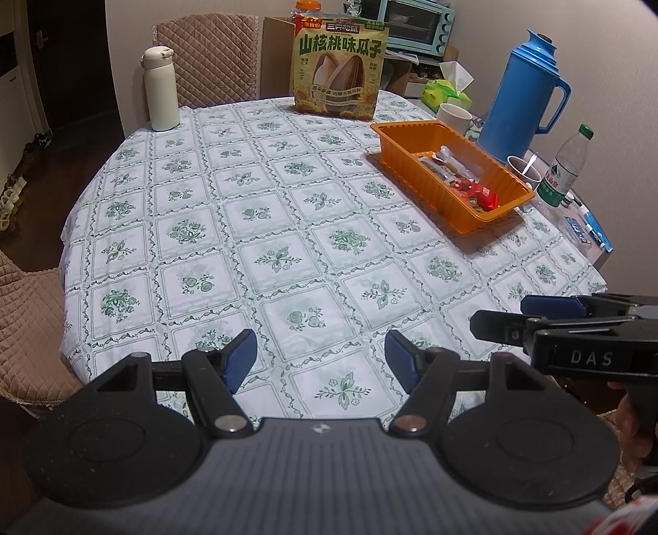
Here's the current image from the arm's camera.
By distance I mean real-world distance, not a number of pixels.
Work out how far the spot at 362,42 is from the spot at 357,163. 27.1 centimetres
Can you measure the spot at 485,96 to the spot at 364,391? 150.0 centimetres
Which is the far one, the spot at 485,96 or the spot at 530,389? The spot at 485,96
I'd like the distance from the camera to the spot at 295,196. 45.0 centimetres
how far between the spot at 295,196 and the spot at 214,207 12.1 centimetres
Okay, the spot at 214,207 versus the spot at 357,163: which one's closer to the camera? The spot at 214,207
